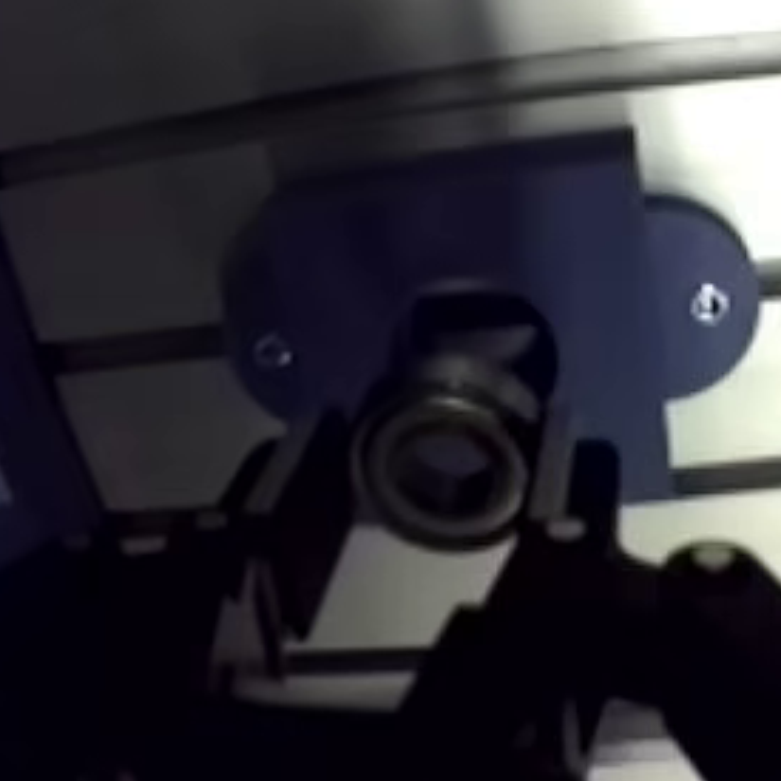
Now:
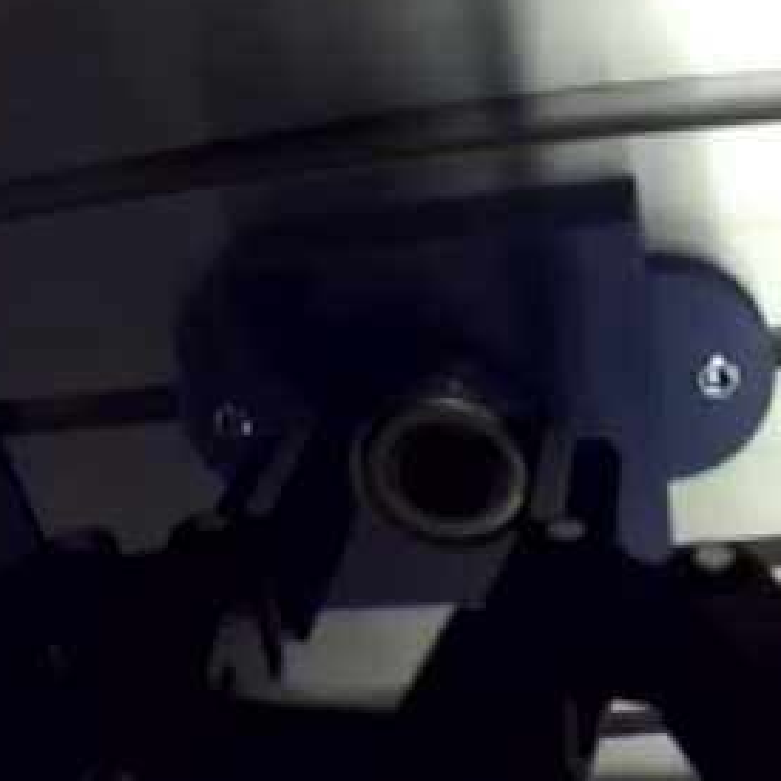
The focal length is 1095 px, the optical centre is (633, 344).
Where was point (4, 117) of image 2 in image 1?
[68, 79]
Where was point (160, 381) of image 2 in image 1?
[206, 320]
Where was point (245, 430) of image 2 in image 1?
[284, 360]
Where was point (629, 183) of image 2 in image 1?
[630, 131]
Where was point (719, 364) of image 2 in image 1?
[711, 293]
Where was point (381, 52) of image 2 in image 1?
[413, 18]
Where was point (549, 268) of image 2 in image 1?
[561, 200]
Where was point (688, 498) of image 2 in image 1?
[684, 417]
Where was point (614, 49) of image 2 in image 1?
[607, 15]
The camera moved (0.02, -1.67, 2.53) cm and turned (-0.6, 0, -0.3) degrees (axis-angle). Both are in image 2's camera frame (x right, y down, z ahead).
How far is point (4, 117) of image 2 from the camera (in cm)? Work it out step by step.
Same point in image 1: (68, 79)
Lens distortion: too large to triangulate
Estimated depth ≈ 18.8 cm
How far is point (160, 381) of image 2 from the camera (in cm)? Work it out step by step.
Same point in image 1: (206, 320)
Lens distortion: too large to triangulate
Estimated depth ≈ 21.4 cm
